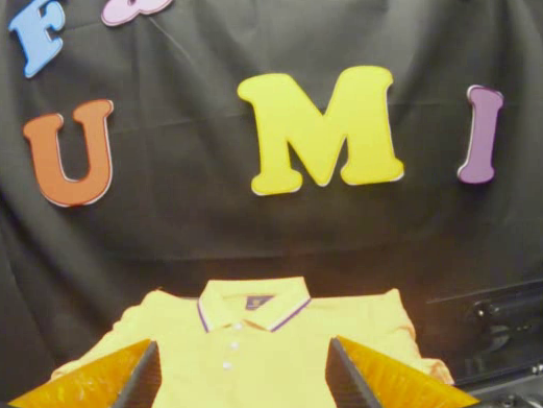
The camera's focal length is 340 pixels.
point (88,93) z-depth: 77.8 centimeters
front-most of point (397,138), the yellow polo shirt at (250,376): The yellow polo shirt at (250,376)
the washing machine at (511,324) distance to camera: 43.0 centimeters
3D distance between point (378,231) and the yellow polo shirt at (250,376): 61.9 centimeters
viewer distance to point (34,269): 86.7 centimeters
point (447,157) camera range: 77.5 centimeters
